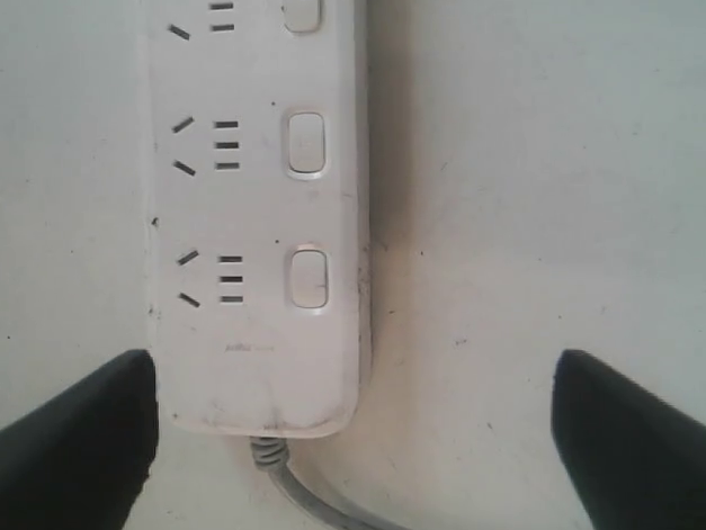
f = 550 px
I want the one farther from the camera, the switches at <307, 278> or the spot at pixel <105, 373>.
It's the switches at <307, 278>.
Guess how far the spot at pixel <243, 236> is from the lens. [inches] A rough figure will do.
It's roughly 7 inches from the lens.
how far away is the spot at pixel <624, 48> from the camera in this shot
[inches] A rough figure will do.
I'd estimate 7 inches.
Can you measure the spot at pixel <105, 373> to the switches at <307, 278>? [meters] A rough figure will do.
0.07 meters or so.
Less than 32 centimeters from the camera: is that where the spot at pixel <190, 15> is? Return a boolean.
true
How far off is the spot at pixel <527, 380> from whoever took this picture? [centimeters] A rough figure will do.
Roughly 19 centimeters.
